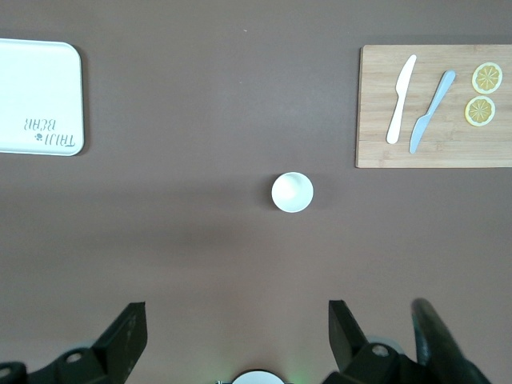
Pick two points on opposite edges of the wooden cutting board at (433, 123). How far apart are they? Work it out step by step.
True span ≈ 24.0 cm
Endpoints: (433, 45), (433, 167)
Span in the image = 167 - 45 = 122 px
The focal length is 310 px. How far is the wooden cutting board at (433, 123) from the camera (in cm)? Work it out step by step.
Distance from the camera = focal length · true span / span in the image = 310 · 24.0 / 122 = 61.0 cm
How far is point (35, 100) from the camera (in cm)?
62.2
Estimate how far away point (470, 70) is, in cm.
60.7
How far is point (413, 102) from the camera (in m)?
0.61
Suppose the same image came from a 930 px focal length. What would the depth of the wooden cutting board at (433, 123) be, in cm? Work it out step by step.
Distance from the camera = focal length · true span / span in the image = 930 · 24.0 / 122 = 183.0 cm
